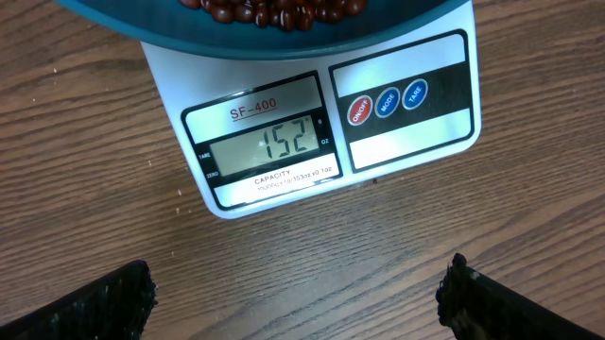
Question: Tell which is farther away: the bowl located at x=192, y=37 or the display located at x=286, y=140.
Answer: display

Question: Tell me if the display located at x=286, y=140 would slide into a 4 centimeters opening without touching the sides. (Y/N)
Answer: Y.

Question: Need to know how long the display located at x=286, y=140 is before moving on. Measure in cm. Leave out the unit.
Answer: 5.2

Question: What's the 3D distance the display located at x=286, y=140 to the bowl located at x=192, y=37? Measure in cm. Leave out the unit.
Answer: 8.7

